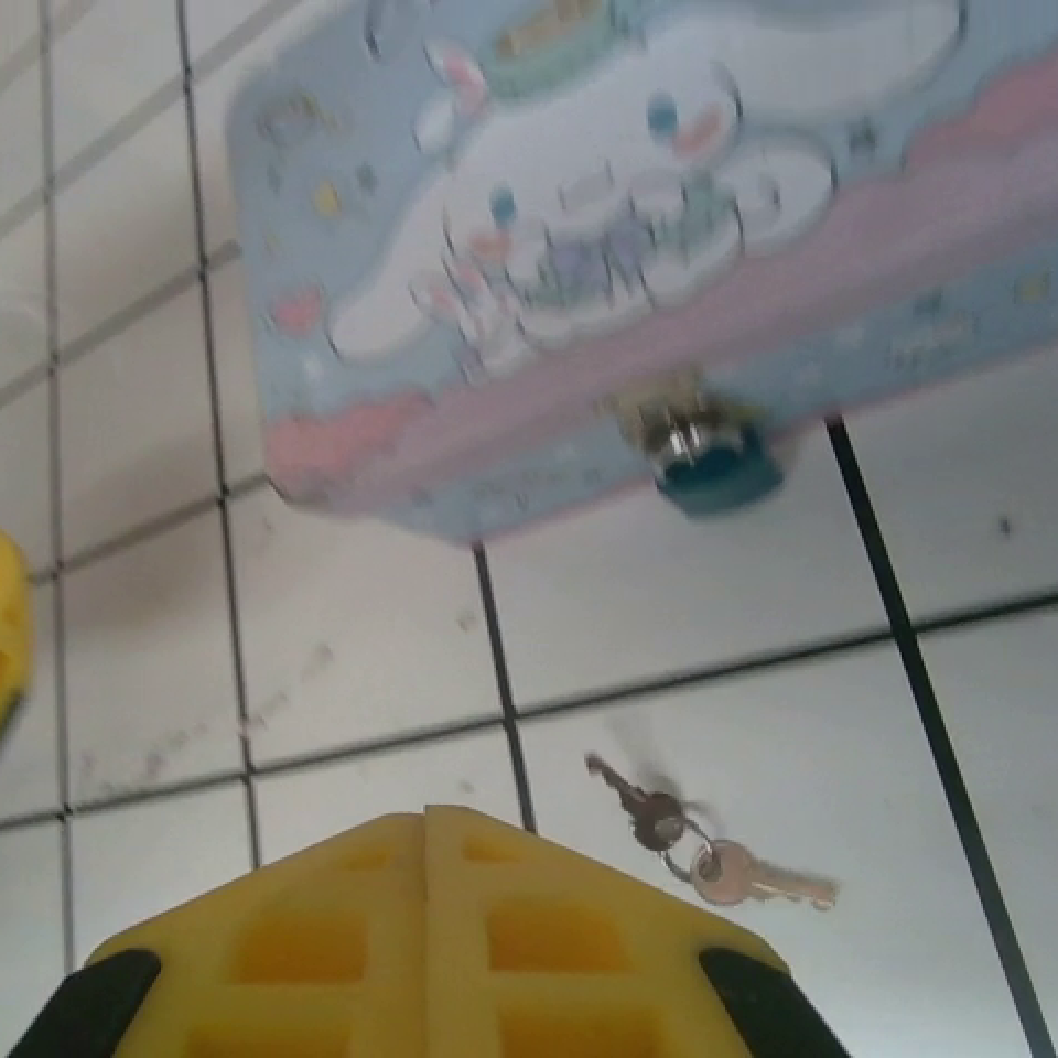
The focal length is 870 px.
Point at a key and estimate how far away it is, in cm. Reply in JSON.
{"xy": [660, 816], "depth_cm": 21.4}
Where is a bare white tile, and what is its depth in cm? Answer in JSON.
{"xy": [150, 688], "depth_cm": 32.5}
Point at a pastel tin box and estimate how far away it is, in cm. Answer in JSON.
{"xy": [576, 252], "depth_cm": 16.9}
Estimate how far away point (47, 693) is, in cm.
35.9
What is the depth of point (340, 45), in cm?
21.6
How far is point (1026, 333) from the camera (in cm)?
17.7
